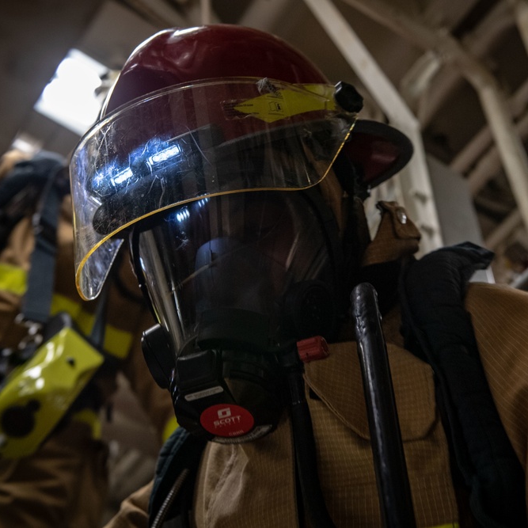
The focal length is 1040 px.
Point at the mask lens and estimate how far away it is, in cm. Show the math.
Pixel: (233, 263)
Edge pixels: (146, 283), (324, 241)
Size in pixels = √((324 - 146)² + (283 - 241)²) = 183 px
True size ≈ 16.5 cm
Depth = focal length × true size / size in pixels = 1040 × 16.5 / 183 = 93.8 cm
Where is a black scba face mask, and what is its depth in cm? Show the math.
Pixel: (235, 302)
Edge pixels: (204, 435), (261, 191)
Size in pixels = √((261 - 204)² + (435 - 191)²) = 251 px
True size ≈ 22.0 cm
Depth = focal length × true size / size in pixels = 1040 × 22.0 / 251 = 91.2 cm
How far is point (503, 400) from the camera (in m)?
0.819
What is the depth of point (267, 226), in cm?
94.6
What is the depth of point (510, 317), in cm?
86.6
